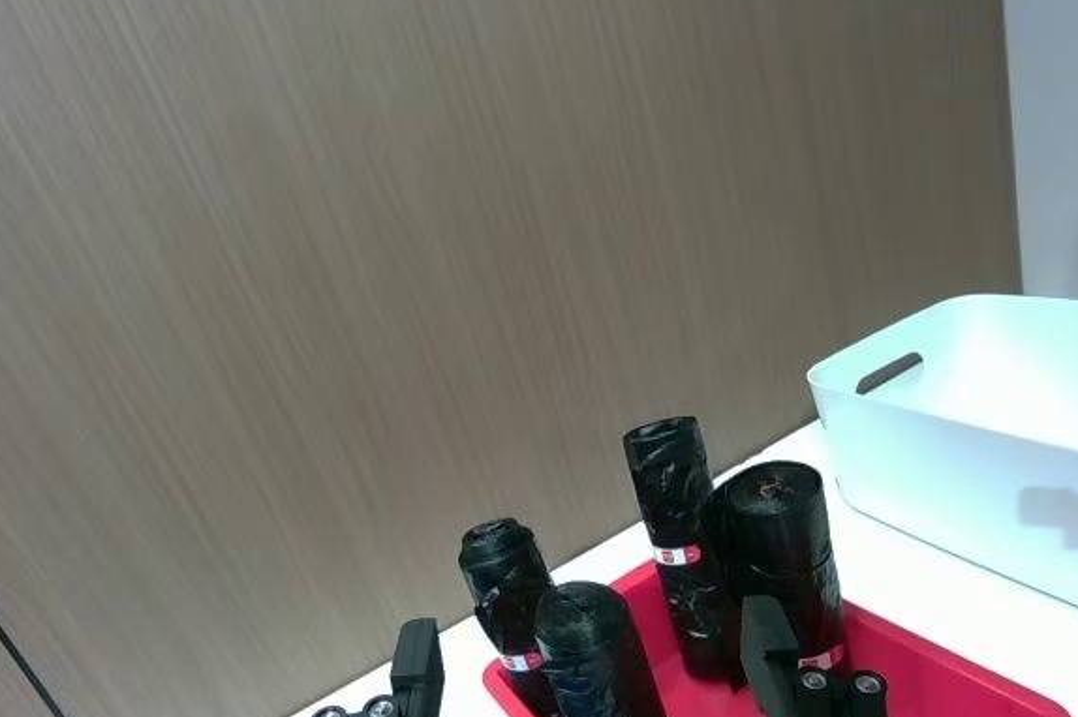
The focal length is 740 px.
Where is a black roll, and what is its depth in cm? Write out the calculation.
Position in the image: (598, 667)
Endpoints: (561, 706), (651, 675)
Size in the image = √((651 − 561)² + (706 − 675)²) = 95 px
True size ≈ 4.0 cm
Depth = focal length × true size ÷ size in the image = 740 × 4.0 ÷ 95 = 31.2 cm
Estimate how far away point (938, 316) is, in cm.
61.6
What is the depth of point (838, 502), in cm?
61.1
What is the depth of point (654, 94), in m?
0.60
